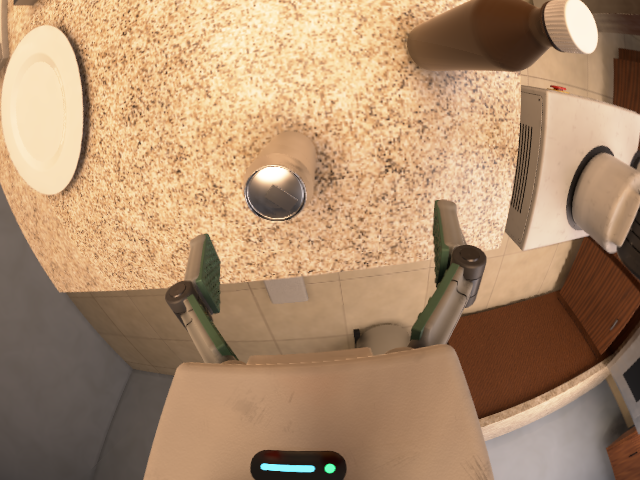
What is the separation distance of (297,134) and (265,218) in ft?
0.378

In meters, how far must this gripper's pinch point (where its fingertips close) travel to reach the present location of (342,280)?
1.546

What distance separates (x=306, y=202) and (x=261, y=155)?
5.4 cm

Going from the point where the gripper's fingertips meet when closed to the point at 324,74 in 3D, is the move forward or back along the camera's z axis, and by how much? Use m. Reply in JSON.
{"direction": "forward", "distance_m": 0.099}

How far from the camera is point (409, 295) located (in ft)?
5.760

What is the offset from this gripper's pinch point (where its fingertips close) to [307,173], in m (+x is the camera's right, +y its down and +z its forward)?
(-0.010, -0.048, 0.047)

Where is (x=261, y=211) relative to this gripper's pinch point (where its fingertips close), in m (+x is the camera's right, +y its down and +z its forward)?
(-0.048, -0.019, 0.055)

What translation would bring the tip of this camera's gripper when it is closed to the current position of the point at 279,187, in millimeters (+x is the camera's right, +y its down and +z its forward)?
(-32, -36, 42)

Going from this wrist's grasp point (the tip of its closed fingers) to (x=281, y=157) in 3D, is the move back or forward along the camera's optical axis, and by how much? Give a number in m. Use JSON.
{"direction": "forward", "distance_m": 0.038}

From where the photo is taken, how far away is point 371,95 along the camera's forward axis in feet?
0.885

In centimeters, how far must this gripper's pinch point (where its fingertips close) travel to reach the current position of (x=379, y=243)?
24.1

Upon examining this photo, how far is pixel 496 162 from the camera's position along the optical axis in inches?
12.03

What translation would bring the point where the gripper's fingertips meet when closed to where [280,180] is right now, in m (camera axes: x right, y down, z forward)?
(-0.031, -0.041, 0.040)

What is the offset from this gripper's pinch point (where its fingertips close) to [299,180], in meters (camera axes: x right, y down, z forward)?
(-0.016, -0.041, 0.041)

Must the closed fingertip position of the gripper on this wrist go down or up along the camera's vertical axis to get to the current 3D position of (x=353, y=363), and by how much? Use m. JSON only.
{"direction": "down", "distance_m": 0.034}

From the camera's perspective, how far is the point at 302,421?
4.7cm

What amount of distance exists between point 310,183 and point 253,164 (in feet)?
0.159

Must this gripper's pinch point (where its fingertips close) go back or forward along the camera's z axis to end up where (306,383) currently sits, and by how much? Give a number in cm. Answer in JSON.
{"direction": "back", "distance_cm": 10.4}

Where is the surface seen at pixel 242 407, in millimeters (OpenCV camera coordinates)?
(-18, 38, 50)

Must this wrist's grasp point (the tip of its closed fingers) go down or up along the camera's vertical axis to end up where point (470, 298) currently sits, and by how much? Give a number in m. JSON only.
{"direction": "down", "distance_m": 0.031}
